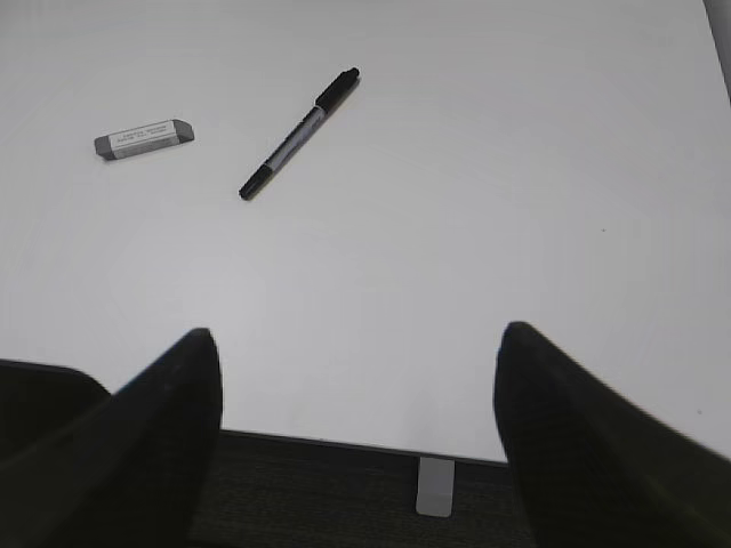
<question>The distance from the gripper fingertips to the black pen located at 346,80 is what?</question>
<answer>Approximately 33.8 centimetres.</answer>
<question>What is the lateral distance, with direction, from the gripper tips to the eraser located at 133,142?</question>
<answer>Something like 15.1 centimetres left.</answer>
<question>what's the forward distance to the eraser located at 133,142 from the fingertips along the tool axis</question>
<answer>28.7 centimetres more.</answer>
